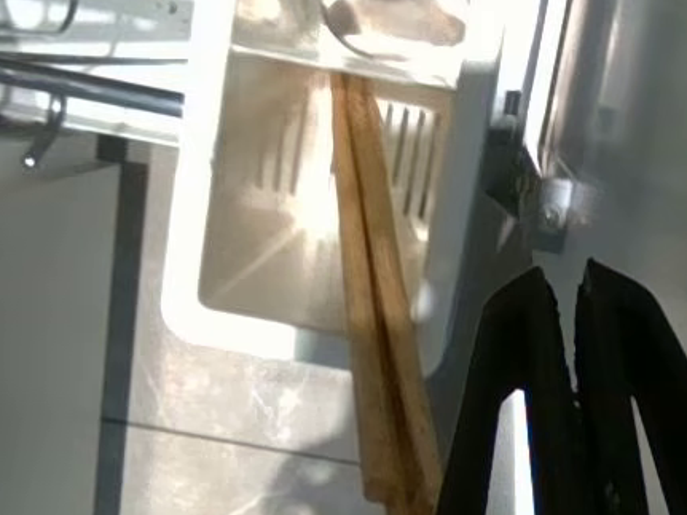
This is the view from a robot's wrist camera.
The distance from the camera to pixel (295, 434) is 99.6 cm.
Pixel (223, 456) appears at a camera distance of 99.9 cm.
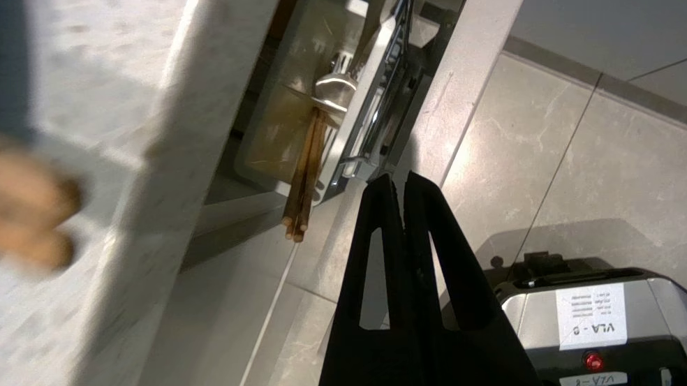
The distance from the camera to pixel (501, 167) is 92.4 cm.
Pixel (602, 345) appears at a camera distance of 68.6 cm.
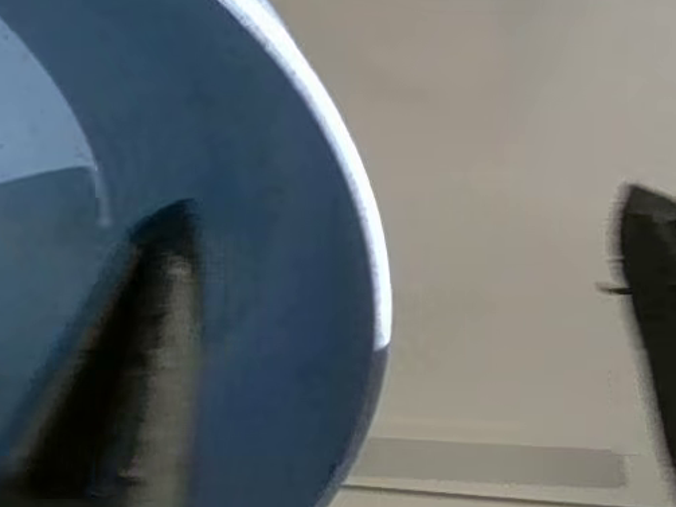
The distance from the camera to pixel (480, 24) is 21.1 cm.
Pixel (468, 304) appears at a camera distance of 27.7 cm.
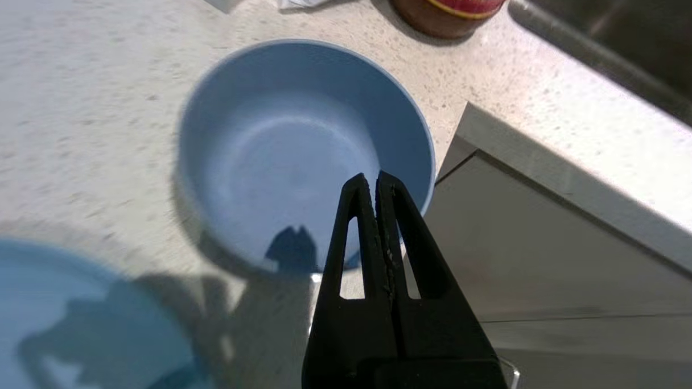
The distance from the camera to pixel (382, 107) is 22.7 cm.
Pixel (92, 114) appears at a camera distance of 21.6 cm.
